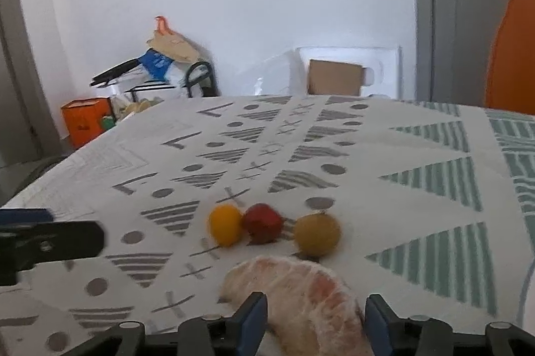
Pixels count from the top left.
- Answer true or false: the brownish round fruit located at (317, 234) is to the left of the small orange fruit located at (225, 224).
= false
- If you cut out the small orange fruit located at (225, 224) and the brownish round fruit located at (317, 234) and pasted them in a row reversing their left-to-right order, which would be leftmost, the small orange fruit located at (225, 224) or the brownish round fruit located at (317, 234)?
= the brownish round fruit
